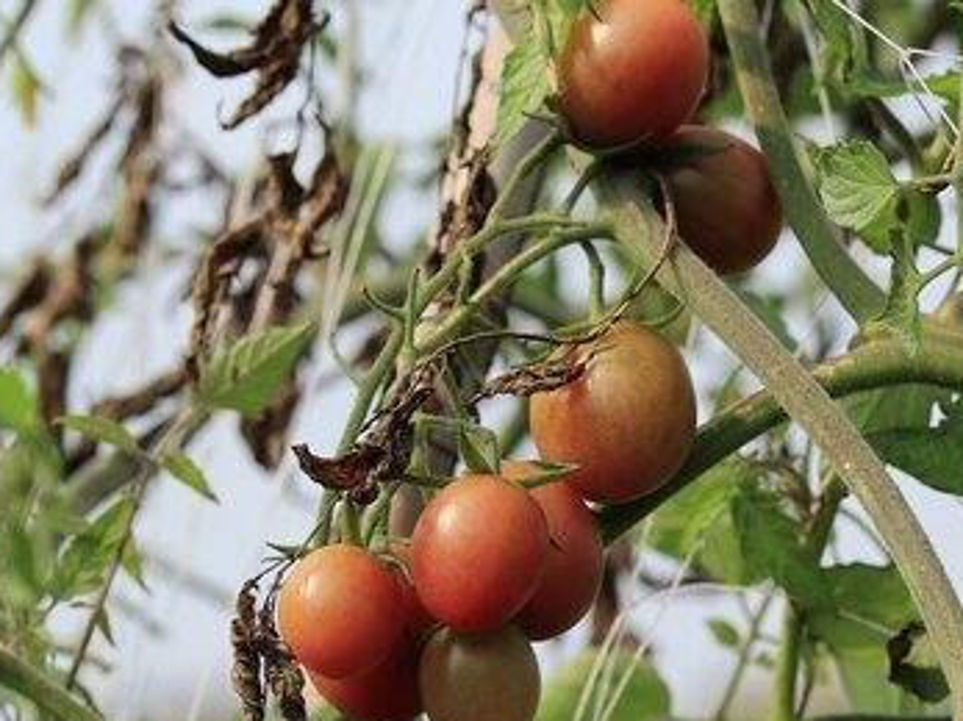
(1) Tell me how far into the scene pixel (664, 126) sits, measured from the camera.
1. 1.096 metres
2. 2.265 metres
3. 4.683 metres
4. 9.681 metres
Solution: 1
(2) For this image, determine the depth of the ripe red tomato located at (620, 414).
1. 0.533 metres
2. 1.048 metres
3. 0.747 metres
Solution: 2
(3) Distance from camera to the hanging fruit cluster located at (492, 561): does it exceed 0.46 metres?
1. Yes
2. No
Solution: 1
(4) Tell me the distance between the ripe red tomato located at (620, 414) and the hanging fruit cluster located at (492, 561).
1. 0.063 metres
2. 0.037 metres
Solution: 1
(5) Is pixel (756, 483) more than 3 metres from where the picture was taken?
1. Yes
2. No
Solution: 2
(6) Please report the distance between the lens and pixel (378, 575).
1. 1.023 metres
2. 0.529 metres
Solution: 1
